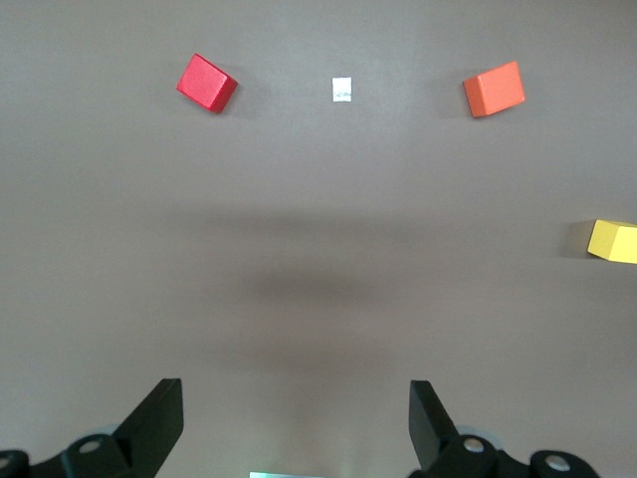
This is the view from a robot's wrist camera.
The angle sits 464 mm from the camera.
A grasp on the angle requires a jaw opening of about 62 mm.
